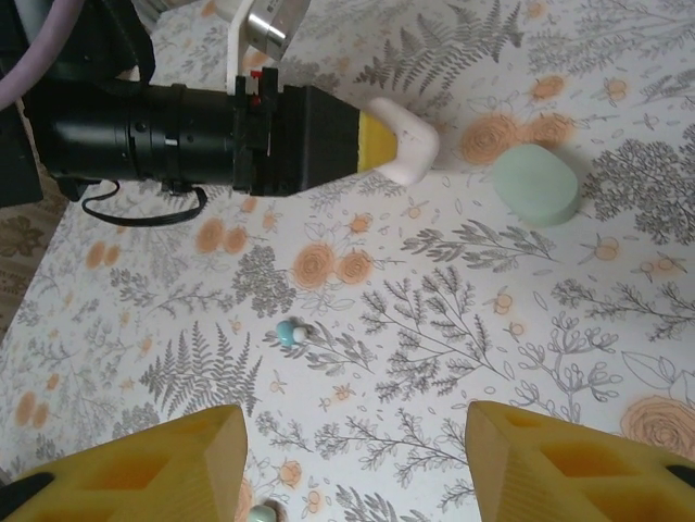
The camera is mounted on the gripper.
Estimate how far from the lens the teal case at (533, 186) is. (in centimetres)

approx. 26.7 cm

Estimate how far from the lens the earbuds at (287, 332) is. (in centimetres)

approx. 34.0 cm

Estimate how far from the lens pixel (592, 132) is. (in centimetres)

approx. 28.6 cm

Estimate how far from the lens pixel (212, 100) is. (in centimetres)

approx. 23.1 cm

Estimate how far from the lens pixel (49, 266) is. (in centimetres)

approx. 61.1 cm

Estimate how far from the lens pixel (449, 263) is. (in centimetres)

approx. 30.5 cm

